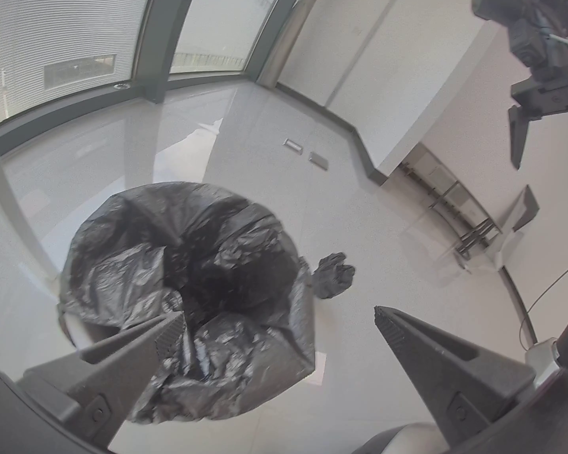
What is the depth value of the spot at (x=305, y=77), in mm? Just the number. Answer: 1975
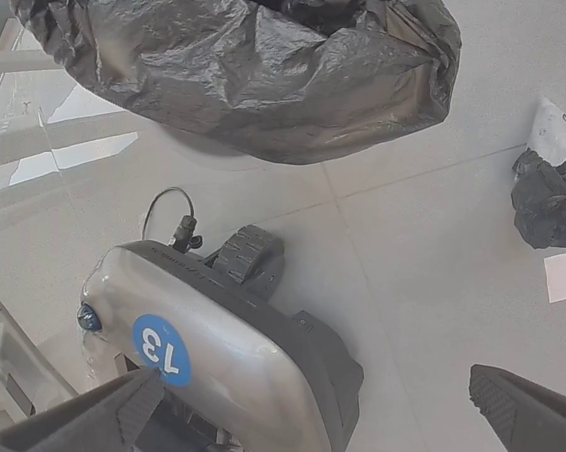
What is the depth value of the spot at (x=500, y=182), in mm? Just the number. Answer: 352
